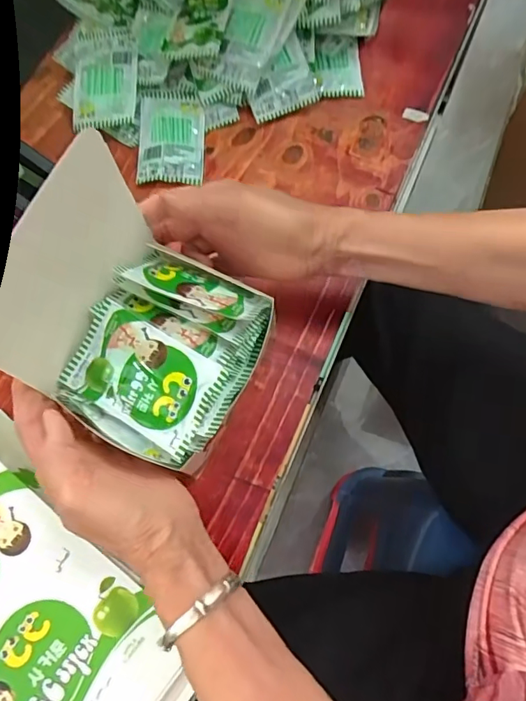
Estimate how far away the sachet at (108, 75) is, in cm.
53.3
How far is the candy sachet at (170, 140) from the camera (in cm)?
52.1
